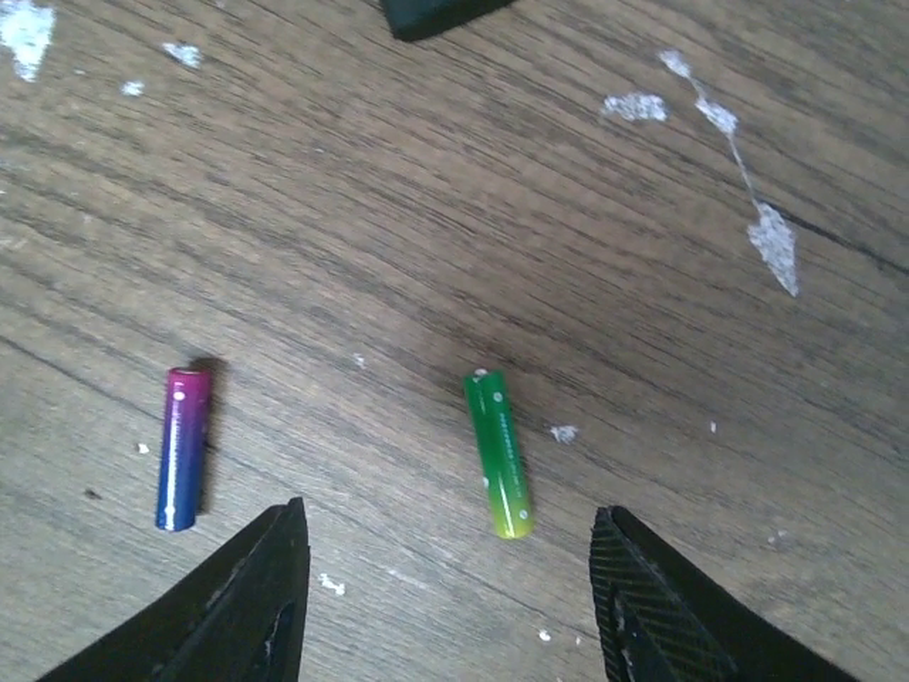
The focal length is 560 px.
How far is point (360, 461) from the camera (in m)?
0.151
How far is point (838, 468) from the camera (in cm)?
14.5
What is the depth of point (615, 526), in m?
0.082
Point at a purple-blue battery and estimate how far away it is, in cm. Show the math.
Position in the image: (188, 398)
Edge pixels: (176, 531), (190, 370)
Size in the image = sqrt((190 - 176)^2 + (531 - 370)^2) = 162 px
True size ≈ 4.4 cm
Depth = focal length * true size / size in the image = 560 * 4.4 / 162 = 15.2 cm
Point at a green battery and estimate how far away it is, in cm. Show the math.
Position in the image: (485, 387)
Edge pixels: (480, 369), (517, 537)
Size in the image = sqrt((517 - 480)^2 + (537 - 369)^2) = 172 px
True size ≈ 4.4 cm
Depth = focal length * true size / size in the image = 560 * 4.4 / 172 = 14.3 cm
